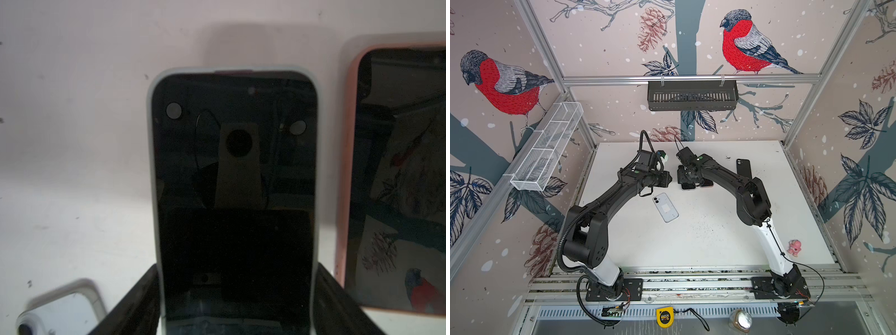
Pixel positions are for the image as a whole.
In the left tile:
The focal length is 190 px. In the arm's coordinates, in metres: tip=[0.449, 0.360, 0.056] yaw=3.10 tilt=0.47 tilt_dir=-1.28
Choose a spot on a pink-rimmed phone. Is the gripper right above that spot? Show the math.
Pink-rimmed phone: pixel (416, 179)
Spot straight below the gripper: (235, 272)
Error right in the image ≈ 0.102 m
Error up in the image ≈ 0.042 m
Image right, in the arm's axes = (cos(yaw), sin(yaw)) = (cos(3.10), sin(3.10)) = (-0.999, 0.042)
Image up, in the arm's axes = (-sin(yaw), cos(yaw)) = (-0.042, -0.999)
Move = error right × image right + error up × image up = 0.102 × (-0.999, 0.042) + 0.042 × (-0.042, -0.999) = (-0.104, -0.038) m
New position = tip + move = (0.449, 0.360) + (-0.104, -0.038) = (0.345, 0.322) m
Distance to move = √((-0.104)² + (-0.038)²) = 0.111 m
Lined up (within 0.02 m)? 0.111 ≥ 0.02, so no
